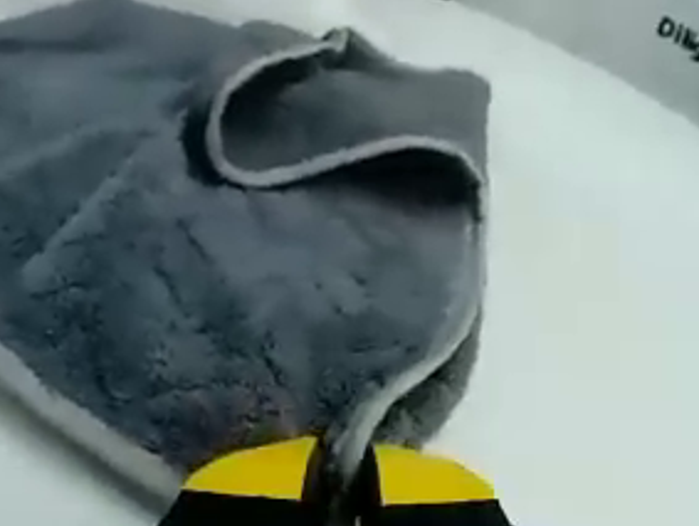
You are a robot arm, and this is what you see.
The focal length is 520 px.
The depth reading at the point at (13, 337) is 11.8 centimetres.
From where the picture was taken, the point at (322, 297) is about 15.4 centimetres away.
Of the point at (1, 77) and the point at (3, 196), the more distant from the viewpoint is the point at (1, 77).
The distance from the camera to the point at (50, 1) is 38.8 centimetres.
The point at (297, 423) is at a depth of 12.3 centimetres.
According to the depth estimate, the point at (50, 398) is 11.3 centimetres from the camera.
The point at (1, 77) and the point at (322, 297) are 22.3 centimetres apart.
